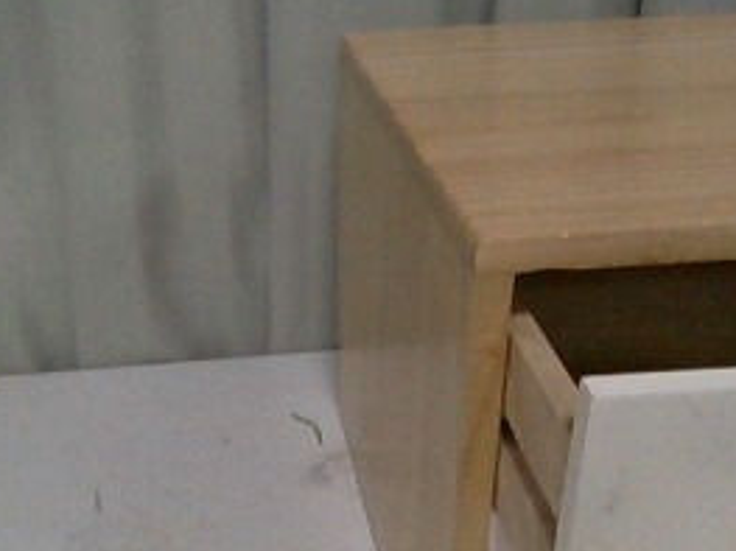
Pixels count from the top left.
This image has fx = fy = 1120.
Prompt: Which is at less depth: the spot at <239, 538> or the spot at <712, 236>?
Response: The spot at <712, 236>.

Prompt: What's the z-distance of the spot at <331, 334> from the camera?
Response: ~688mm.

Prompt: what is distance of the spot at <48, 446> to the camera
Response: ~588mm.

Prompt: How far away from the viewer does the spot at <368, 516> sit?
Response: ~540mm.

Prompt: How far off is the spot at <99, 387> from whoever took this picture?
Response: ~650mm.

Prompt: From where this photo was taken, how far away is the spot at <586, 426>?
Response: ~267mm.

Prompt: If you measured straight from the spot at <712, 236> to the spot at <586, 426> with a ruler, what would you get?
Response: ~82mm.

